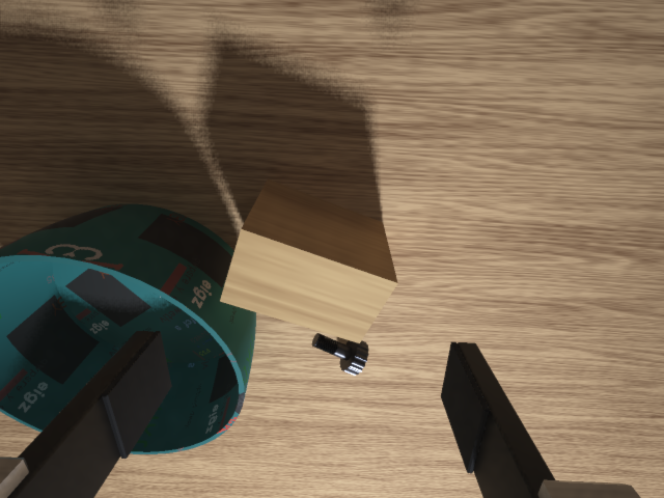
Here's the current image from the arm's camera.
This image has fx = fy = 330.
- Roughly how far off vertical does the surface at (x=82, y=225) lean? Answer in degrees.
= 6
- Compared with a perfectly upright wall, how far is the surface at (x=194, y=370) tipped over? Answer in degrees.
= 11
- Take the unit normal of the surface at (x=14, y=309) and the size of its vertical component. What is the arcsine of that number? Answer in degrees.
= 7
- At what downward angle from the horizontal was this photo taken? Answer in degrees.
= 58
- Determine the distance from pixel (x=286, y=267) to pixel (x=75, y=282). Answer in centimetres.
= 16.2
